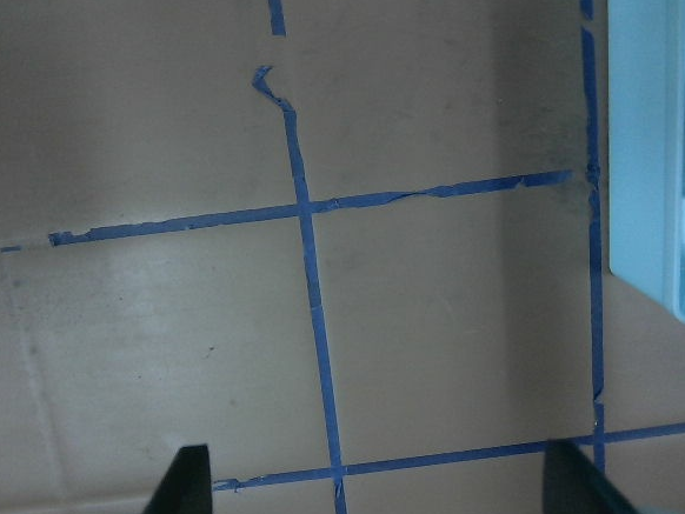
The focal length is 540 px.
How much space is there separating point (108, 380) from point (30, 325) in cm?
8.0

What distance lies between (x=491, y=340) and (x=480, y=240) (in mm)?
90

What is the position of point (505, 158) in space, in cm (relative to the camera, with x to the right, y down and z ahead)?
(13.2, -8.0, 44.3)

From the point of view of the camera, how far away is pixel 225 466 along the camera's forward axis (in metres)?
0.492

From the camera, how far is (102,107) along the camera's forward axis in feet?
1.390

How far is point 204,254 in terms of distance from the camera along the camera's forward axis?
1.479 ft

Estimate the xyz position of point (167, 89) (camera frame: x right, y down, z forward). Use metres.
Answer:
(-0.136, -0.131, 0.423)

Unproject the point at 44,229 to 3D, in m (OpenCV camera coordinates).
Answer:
(-0.244, -0.022, 0.442)

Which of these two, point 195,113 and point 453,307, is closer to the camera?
point 195,113

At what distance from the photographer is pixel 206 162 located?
435mm

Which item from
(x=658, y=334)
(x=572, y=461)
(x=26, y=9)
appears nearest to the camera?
(x=572, y=461)

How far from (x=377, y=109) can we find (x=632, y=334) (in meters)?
0.296

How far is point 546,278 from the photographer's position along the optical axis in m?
0.465

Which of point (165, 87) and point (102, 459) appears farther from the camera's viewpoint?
point (102, 459)

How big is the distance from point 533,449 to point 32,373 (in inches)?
17.71

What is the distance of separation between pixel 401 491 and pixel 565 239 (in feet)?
0.886

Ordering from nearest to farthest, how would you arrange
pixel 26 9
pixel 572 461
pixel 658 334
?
pixel 572 461 → pixel 26 9 → pixel 658 334

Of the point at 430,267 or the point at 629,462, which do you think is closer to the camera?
the point at 430,267

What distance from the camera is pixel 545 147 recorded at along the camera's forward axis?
0.442 m

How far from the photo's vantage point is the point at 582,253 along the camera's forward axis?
0.462 m

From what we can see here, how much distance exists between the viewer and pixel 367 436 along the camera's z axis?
0.491m

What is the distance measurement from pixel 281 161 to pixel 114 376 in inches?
9.32

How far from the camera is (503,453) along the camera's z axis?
0.498 meters
